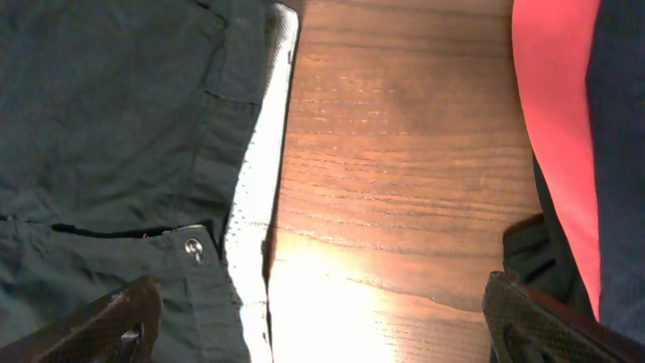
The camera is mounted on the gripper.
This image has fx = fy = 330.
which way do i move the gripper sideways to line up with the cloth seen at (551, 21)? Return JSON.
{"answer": "right"}
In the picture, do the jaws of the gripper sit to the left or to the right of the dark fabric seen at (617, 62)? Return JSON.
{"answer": "left"}
